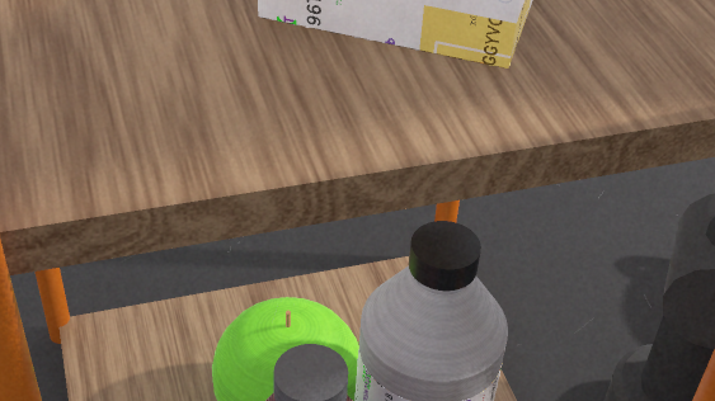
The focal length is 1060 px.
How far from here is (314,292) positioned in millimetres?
654

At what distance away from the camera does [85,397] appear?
1.920ft

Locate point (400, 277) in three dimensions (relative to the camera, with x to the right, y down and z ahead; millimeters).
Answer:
(19, 34, 471)

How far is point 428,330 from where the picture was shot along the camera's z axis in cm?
45.6

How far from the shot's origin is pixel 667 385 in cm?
56.1

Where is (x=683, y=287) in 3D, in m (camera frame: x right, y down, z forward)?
(0.155, 0.041, 0.502)

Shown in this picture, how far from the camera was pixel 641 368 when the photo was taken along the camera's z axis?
0.594m

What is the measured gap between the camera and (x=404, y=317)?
0.461 meters

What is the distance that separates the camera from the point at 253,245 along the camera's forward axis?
2.308 ft

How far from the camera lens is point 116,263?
685 mm

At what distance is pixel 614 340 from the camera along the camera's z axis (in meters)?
0.656
